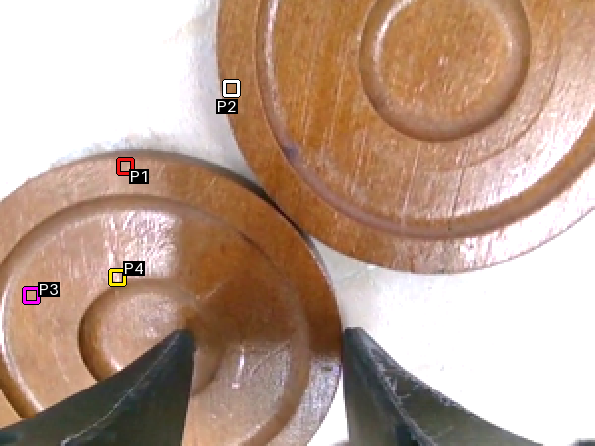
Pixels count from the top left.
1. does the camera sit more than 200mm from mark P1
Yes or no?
no
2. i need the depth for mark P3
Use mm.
It's roughly 141mm from the lens.
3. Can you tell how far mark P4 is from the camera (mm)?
Roughly 139mm from the viewpoint.
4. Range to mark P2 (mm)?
The depth is 125mm.
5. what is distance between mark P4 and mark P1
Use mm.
~30mm
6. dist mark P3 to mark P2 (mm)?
It's about 80mm.
